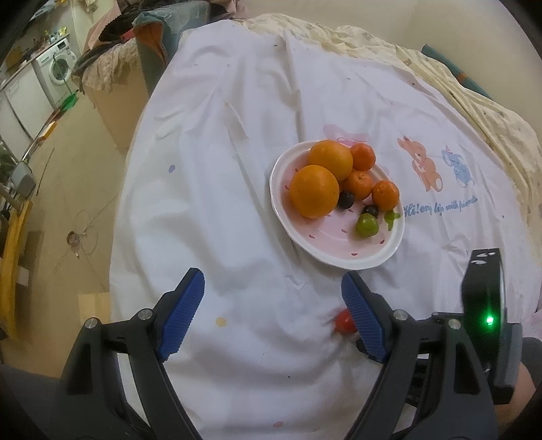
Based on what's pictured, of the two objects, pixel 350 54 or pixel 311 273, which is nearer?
pixel 311 273

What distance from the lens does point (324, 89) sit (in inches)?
15.77

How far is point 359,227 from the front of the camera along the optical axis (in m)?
0.252

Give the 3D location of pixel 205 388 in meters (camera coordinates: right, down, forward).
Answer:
(-0.060, 0.154, 0.134)

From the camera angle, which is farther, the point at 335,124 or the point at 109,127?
the point at 109,127

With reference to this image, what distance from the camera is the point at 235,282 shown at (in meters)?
0.196

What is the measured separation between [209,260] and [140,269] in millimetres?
78

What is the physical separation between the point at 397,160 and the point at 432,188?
94 mm

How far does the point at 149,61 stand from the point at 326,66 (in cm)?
45.4

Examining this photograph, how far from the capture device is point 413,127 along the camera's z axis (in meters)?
0.391

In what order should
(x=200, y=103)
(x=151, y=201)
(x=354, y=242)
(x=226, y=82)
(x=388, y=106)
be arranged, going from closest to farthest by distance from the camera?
1. (x=151, y=201)
2. (x=354, y=242)
3. (x=200, y=103)
4. (x=226, y=82)
5. (x=388, y=106)

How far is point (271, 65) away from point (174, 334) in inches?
21.10

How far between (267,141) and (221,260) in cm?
18.8

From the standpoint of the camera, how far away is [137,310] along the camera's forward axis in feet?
0.541

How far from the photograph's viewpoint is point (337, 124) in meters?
0.353

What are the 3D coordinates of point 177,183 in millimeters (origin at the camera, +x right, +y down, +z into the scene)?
(-108, -39, 218)

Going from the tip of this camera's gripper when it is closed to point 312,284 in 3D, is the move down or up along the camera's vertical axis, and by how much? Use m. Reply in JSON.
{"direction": "down", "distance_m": 0.038}

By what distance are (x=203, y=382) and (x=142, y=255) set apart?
0.139 metres

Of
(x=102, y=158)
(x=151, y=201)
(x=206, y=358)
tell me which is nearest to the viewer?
(x=206, y=358)

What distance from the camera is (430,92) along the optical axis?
1.759 ft

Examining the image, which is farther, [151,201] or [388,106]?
[388,106]

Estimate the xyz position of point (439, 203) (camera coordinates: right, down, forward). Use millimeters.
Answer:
(317, -26, 302)

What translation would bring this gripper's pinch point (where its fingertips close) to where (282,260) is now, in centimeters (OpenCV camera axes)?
(1.1, 1.1, 9.2)

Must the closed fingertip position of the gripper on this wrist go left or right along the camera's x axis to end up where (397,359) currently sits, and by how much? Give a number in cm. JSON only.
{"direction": "right", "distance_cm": 4.1}

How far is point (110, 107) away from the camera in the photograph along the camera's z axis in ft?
1.691

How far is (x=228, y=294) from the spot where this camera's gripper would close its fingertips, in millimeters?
83

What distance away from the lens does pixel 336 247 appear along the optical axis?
246 mm
